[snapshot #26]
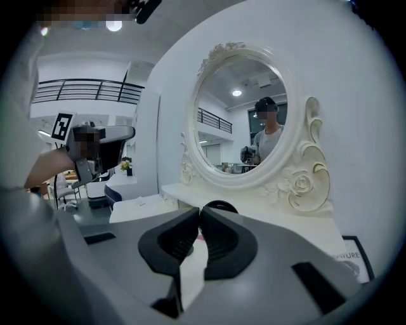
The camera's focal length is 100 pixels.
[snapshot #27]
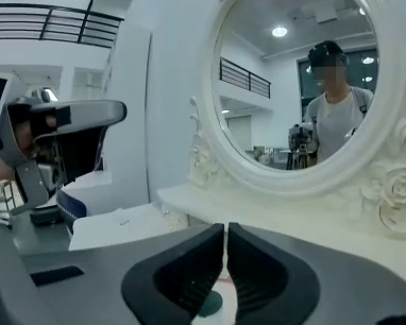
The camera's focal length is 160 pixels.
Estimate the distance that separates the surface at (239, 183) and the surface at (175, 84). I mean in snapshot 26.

It's about 1022 millimetres.

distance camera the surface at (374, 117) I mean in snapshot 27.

Around 156 millimetres.

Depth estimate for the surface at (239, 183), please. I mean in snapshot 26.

I'd estimate 314 millimetres.

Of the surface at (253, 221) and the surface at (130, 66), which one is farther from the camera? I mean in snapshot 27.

It would be the surface at (130, 66).

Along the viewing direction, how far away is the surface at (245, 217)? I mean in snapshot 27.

Somewhere near 350 millimetres.

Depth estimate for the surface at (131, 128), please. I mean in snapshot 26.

Estimated at 170 millimetres.

